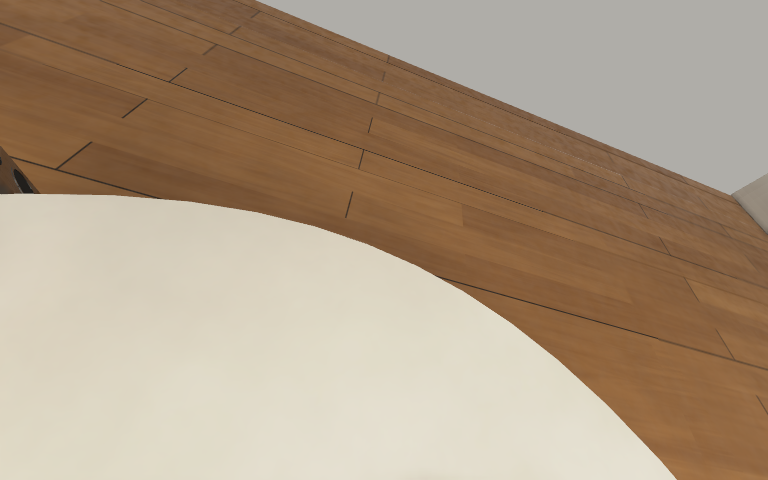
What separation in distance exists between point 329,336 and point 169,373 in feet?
0.404

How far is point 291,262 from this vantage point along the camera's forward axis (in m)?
0.307

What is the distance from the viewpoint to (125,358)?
22.0cm

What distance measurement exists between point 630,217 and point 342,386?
6.437ft

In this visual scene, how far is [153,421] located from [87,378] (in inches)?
2.20

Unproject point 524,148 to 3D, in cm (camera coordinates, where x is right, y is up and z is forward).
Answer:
(81.0, 52.8, 170.3)

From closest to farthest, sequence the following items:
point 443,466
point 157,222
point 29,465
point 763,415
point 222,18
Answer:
1. point 29,465
2. point 443,466
3. point 157,222
4. point 763,415
5. point 222,18

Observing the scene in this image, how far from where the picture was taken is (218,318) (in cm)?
25.5

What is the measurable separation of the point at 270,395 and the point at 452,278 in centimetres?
80.6

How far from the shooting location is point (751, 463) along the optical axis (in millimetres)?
921

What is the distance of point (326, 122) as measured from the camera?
1.255 meters

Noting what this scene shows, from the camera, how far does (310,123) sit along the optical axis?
3.992 ft

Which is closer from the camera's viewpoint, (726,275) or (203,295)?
(203,295)

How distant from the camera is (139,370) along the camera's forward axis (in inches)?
8.59

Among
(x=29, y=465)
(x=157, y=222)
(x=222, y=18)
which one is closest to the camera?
(x=29, y=465)

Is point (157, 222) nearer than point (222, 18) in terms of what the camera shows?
Yes

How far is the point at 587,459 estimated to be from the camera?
0.284 m

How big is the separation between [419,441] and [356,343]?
0.096 meters

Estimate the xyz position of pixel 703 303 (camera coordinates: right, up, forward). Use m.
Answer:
(1.466, -0.291, 1.354)

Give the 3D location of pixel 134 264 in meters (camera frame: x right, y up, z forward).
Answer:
(-0.219, -0.021, 0.259)

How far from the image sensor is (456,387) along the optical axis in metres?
0.285

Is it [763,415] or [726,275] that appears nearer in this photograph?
[763,415]

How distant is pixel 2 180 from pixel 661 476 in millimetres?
852
